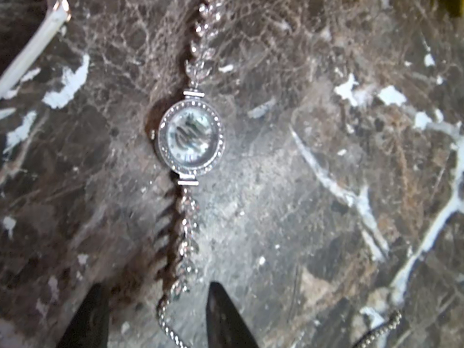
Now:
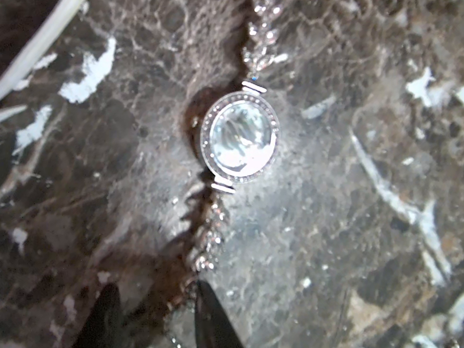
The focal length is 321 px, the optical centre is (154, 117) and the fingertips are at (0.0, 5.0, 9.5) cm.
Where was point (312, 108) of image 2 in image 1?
[256, 109]
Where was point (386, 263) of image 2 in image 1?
[330, 242]
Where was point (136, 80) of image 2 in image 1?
[107, 89]
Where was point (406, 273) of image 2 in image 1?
[349, 250]
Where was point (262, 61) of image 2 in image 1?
[200, 73]
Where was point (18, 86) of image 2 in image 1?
[8, 95]
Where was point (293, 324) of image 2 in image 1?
[252, 298]
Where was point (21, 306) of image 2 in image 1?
[10, 286]
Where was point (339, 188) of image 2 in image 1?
[284, 177]
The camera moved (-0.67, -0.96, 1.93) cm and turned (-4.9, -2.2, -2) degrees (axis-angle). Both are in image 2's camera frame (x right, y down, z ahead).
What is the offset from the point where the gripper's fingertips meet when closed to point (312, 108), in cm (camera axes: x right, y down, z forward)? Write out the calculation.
Same point in image 1: (256, 109)
Lens distortion: small
With the camera's turn undone = (256, 109) rotated by (4.9, 2.2, 2) degrees = (271, 85)
Disparity in x = 271 - 312 = -41 px
Pixels from centre = 271 - 154 = 117 px
Depth = (focal length * move right - pixels from centre * move ahead) / disparity = (321 * (-0.67) - 117 * 1.93) / (-41) = (-215.07 - 225.81) / (-41) = -440.88 / (-41) = 10.8 cm
Right of the camera = (x - centre x) * depth / focal length = (312 - 154) * 10.8 / 321 = 5.3 cm
Down from the camera = (y - centre y) * depth / focal length = (108 - 117) * 10.8 / 321 = -0.3 cm
From the fingertips = (right, down, depth) - fingertips = (5.3, -0.3, 10.8) - (0.0, 5.0, 9.5) = (5.3, -5.3, 1.3) cm
Between the fingers? no
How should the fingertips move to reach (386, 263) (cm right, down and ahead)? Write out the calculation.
Same point in image 1: (330, 242)
Lens distortion: small
With the camera's turn undone = (330, 242) rotated by (4.9, 2.2, 2) degrees = (337, 220)
Disparity in x = 337 - 386 = -49 px
Pixels from centre = 337 - 154 = 183 px
Depth = (focal length * move right - pixels from centre * move ahead) / disparity = (321 * (-0.67) - 183 * 1.93) / (-49) = (-215.07 - 353.19) / (-49) = -568.26 / (-49) = 11.6 cm
Right of the camera ≈ 8.4 cm
Down from the camera ≈ 5.0 cm
From the fingertips = (right, down, depth) - fingertips = (8.4, 5.0, 11.6) - (0.0, 5.0, 9.5) = (8.4, 0.0, 2.1) cm
Between the fingers? no
